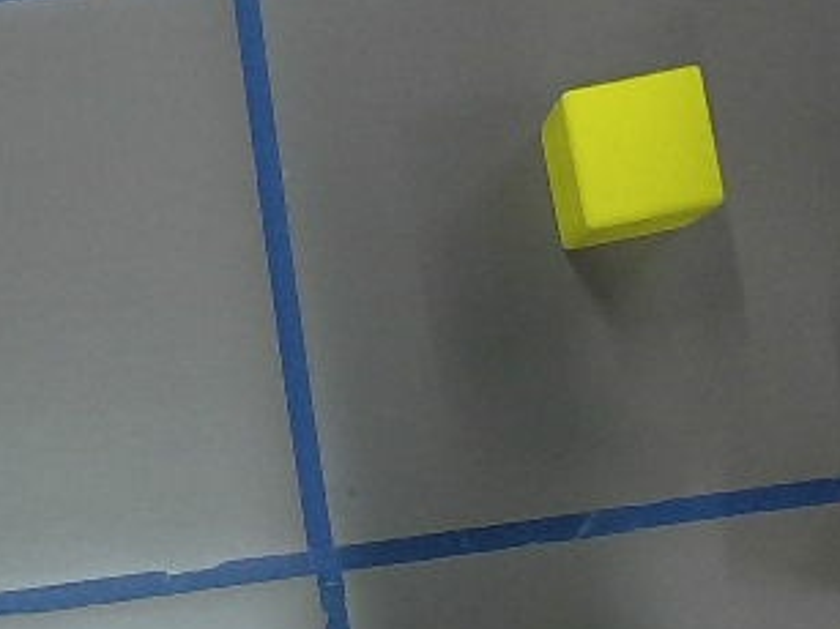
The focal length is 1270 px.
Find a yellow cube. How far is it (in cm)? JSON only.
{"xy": [633, 170], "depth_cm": 44.1}
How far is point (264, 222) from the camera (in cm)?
49.4
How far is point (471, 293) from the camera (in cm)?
49.3
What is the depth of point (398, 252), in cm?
49.3
